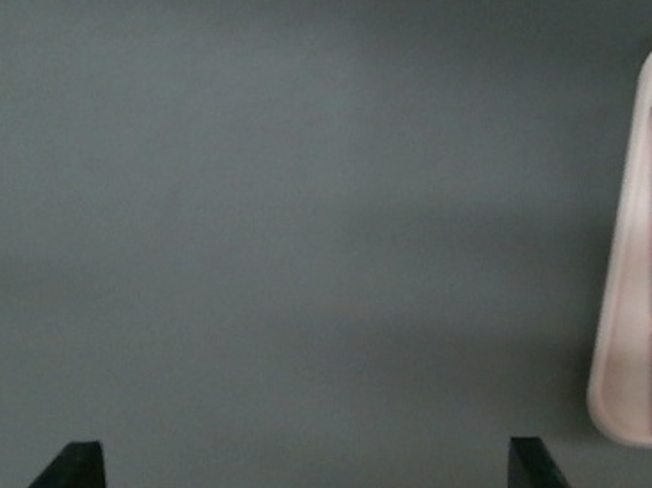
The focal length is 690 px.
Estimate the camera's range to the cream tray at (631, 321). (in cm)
approx. 43.5cm
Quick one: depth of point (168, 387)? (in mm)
approx. 471mm
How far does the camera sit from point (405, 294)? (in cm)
approx. 44.5cm
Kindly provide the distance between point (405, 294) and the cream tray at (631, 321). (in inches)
approx. 5.7in
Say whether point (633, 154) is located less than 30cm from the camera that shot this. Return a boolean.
false
